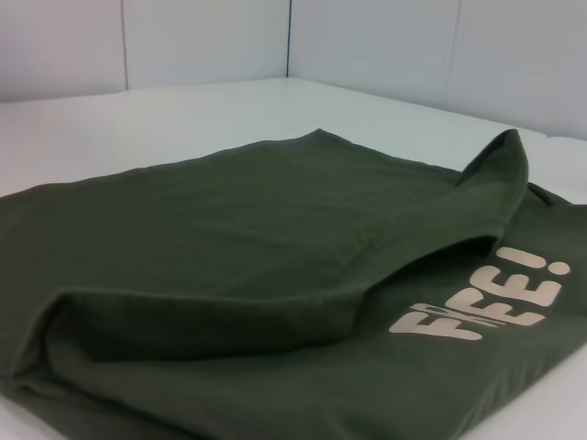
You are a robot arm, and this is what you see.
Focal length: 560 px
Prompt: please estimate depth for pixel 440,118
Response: approx. 929 mm

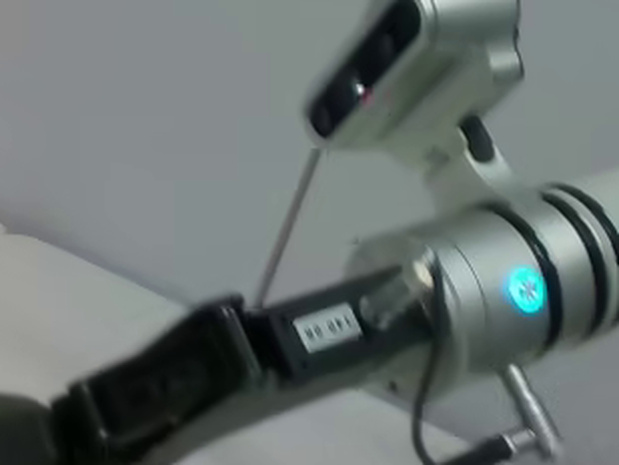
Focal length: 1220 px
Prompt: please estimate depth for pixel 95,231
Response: approx. 902 mm

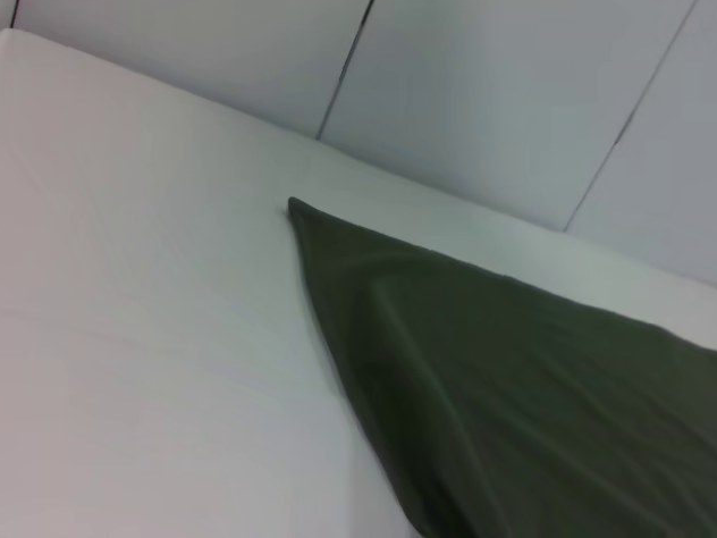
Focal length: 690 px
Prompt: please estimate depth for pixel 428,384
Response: approx. 434 mm

